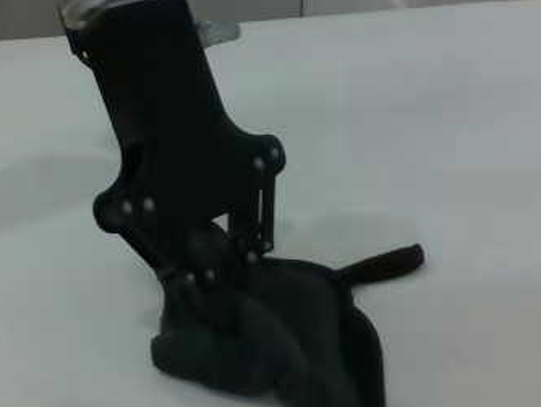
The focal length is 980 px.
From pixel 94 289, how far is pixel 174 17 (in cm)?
16.3

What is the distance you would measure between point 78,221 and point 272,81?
19.5 centimetres

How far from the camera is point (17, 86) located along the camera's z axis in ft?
2.118

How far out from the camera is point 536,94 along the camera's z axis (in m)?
0.648

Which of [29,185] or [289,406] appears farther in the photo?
[29,185]

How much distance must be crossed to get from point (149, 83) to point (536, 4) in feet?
1.610

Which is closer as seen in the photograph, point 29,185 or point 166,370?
point 166,370

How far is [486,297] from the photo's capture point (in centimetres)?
47.2

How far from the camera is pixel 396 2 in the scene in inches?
58.52

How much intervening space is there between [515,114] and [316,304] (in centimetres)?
25.6

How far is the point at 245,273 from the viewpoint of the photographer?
0.430 m

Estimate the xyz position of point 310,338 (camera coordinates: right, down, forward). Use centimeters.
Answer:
(1.7, 5.6, 40.8)

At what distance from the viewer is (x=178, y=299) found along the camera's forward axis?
1.400ft

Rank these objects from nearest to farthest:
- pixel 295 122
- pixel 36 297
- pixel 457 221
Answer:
pixel 36 297
pixel 457 221
pixel 295 122

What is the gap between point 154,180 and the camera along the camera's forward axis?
0.371 m

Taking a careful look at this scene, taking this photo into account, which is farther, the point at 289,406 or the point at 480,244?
the point at 480,244

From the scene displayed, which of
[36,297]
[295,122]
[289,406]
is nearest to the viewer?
[289,406]

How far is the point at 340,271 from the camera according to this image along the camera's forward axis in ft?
1.567

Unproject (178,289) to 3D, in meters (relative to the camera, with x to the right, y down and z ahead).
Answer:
(-0.039, 0.037, 0.421)

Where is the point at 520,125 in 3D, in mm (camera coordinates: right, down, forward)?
(151, -47, 614)

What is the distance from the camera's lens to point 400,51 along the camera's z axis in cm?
69.9

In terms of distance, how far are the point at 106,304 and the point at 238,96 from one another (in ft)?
0.723

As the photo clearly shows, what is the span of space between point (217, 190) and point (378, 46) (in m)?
0.353
